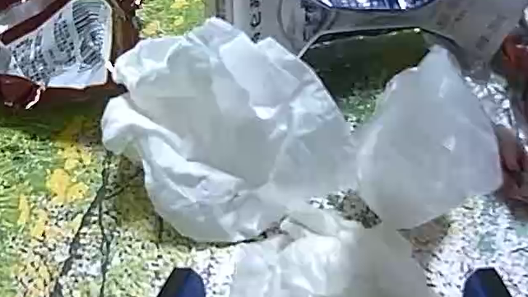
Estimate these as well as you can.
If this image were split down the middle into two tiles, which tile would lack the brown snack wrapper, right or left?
right
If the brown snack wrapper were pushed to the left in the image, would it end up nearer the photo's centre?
no
